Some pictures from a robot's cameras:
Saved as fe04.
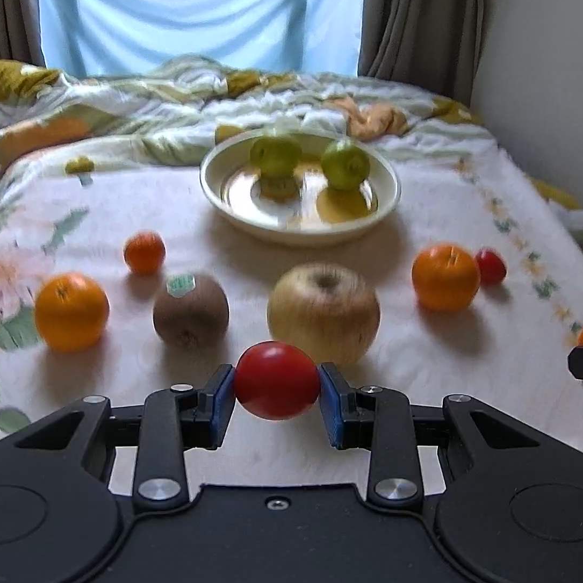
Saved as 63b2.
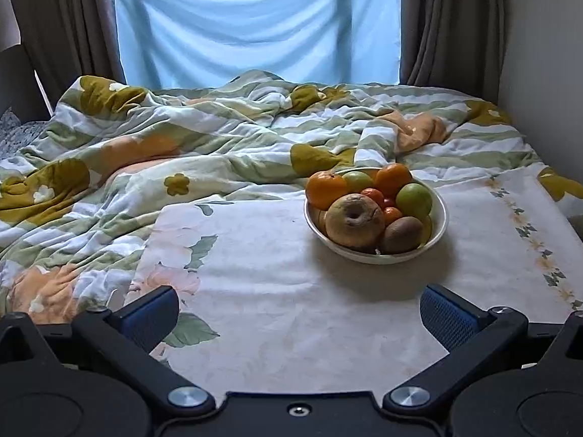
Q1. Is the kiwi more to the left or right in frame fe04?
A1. Left.

